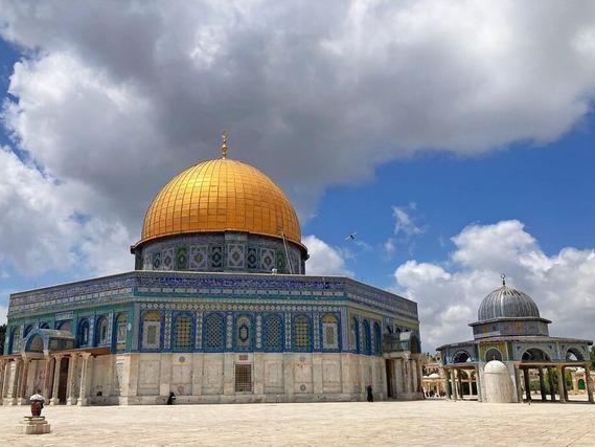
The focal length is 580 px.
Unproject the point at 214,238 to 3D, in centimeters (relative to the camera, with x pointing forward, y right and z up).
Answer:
(3264, -462, -82)

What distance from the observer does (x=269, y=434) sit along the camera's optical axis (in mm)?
11096

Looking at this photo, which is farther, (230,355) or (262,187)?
(262,187)

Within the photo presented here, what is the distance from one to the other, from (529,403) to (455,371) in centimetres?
748

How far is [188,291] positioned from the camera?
28.6 meters

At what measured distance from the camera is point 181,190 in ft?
113

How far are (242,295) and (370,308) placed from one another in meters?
7.78

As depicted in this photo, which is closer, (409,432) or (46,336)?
(409,432)

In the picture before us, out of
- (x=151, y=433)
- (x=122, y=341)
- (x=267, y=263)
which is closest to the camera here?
(x=151, y=433)

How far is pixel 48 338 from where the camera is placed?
28421mm

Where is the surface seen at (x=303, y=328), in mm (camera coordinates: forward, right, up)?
(29427, 312, -5268)

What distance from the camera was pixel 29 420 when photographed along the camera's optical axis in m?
11.7

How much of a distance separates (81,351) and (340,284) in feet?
42.9

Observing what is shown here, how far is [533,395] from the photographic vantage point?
47.1m

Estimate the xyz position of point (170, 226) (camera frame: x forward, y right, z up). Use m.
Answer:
(33.51, -7.28, -0.18)

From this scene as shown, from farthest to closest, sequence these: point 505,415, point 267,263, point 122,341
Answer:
point 267,263, point 122,341, point 505,415

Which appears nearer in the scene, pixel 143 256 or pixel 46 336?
pixel 46 336

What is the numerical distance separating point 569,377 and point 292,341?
41.3 m

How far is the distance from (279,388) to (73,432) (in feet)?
55.8

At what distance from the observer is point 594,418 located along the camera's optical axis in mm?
15687

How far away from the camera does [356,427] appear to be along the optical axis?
12617 millimetres

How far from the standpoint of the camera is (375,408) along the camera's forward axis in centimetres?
2182

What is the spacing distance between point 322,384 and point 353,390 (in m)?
1.69
